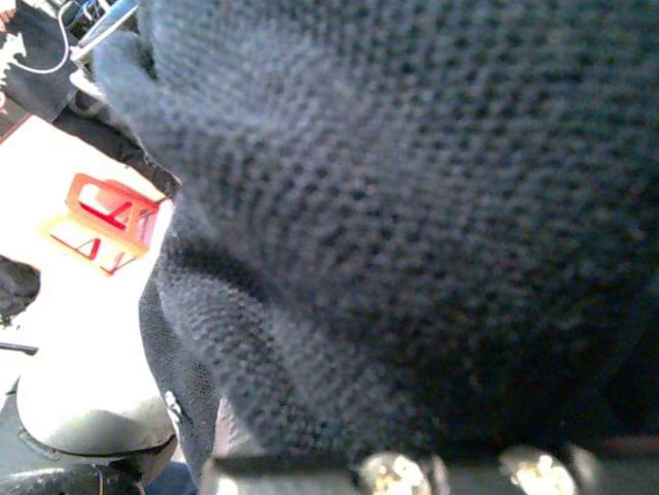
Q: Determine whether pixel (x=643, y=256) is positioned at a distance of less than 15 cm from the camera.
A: Yes
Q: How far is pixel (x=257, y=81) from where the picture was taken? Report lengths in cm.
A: 6 cm
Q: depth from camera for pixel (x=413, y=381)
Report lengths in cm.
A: 7 cm
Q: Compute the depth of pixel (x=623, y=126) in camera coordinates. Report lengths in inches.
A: 2 in
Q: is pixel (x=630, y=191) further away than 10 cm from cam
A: No
